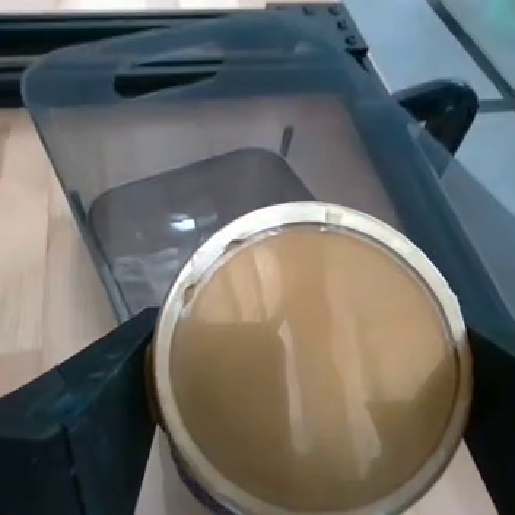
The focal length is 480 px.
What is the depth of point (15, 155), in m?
0.277
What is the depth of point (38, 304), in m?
0.223
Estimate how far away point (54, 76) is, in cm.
29.1
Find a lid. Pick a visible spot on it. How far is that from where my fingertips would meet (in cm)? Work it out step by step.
Where the fingertips would meet: pixel (300, 334), depth ≈ 10.9 cm
Lid: pixel (312, 352), depth ≈ 8.3 cm
Ahead = object depth - fingertip depth = 8.3 - 10.9 = -2.6 cm
Right of the fingertips ≈ 0.0 cm
Down from the fingertips ≈ -0.1 cm
Straight-line distance = √(ahead² + right² + down²) = √((-2.6)² + 0.0² + (-0.1)²) = 2.6 cm
